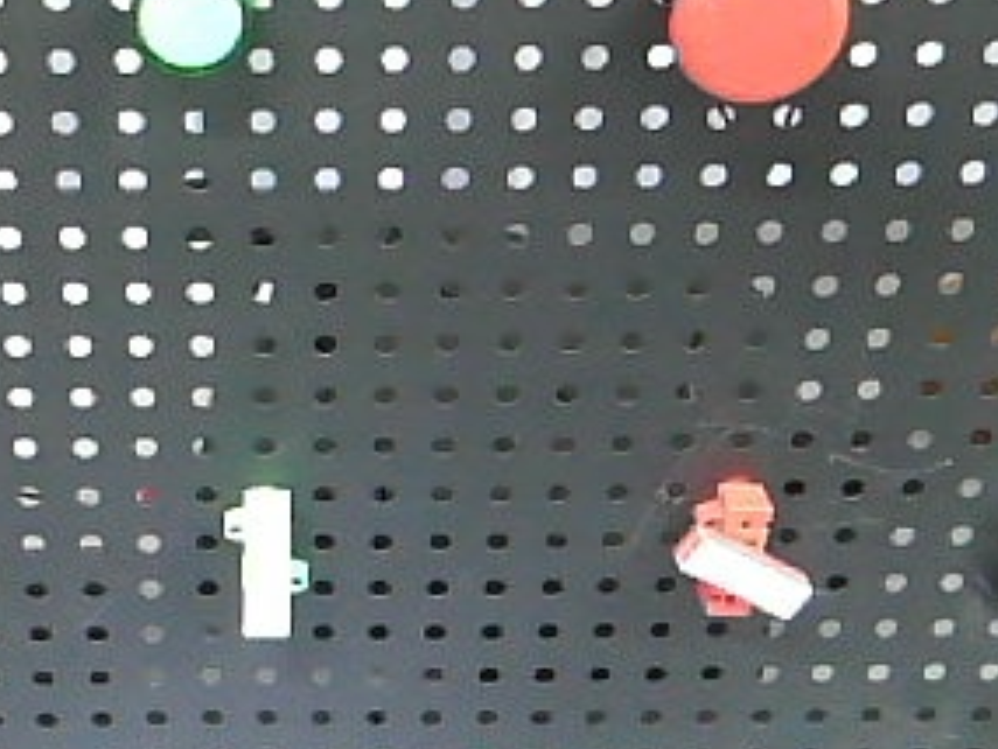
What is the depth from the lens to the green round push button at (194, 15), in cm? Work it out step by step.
True size ~ 3.0 cm
Opposite edges: (131, 15), (257, 15)
Size in the image = 257 - 131 = 126 px
Focal length ~ 1720 px
Distance = focal length * true size / size in the image = 1720 * 3.0 / 126 = 41.0 cm
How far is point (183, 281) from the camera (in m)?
0.434
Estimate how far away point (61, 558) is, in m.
0.471
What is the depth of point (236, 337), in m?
0.441
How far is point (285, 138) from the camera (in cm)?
41.6
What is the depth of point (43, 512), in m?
0.465
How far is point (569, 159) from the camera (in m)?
0.417
